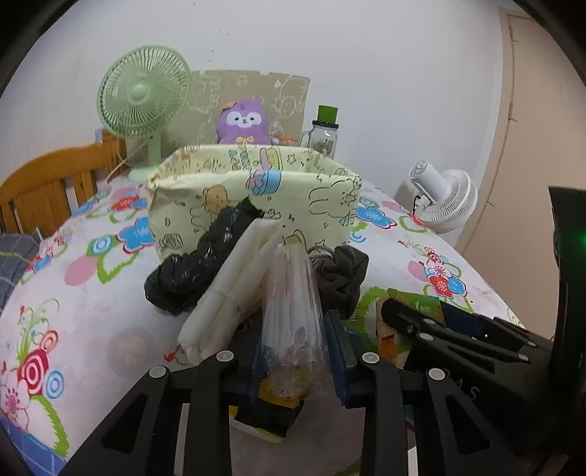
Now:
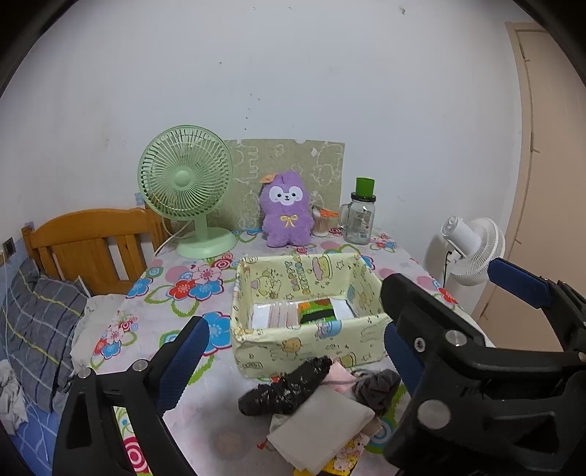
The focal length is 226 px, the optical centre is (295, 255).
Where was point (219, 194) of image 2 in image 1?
[174, 109]
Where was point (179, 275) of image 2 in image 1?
[125, 194]
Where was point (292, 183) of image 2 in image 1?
[252, 109]
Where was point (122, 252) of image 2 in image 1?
[78, 192]
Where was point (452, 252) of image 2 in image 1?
[421, 196]
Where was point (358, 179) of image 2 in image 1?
[320, 107]
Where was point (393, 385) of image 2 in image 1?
[358, 265]
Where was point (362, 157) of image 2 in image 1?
[327, 93]
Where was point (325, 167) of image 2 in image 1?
[288, 99]
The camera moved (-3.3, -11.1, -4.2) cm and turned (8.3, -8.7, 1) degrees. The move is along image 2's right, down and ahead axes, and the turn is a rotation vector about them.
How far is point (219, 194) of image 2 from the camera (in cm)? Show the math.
Same point in image 1: (174, 109)
Lens distortion: too large to triangulate
Depth by eye: about 46.7 cm
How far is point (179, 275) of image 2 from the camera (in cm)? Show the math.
Same point in image 1: (125, 194)
Lens distortion: too large to triangulate
Depth by eye: about 46.2 cm
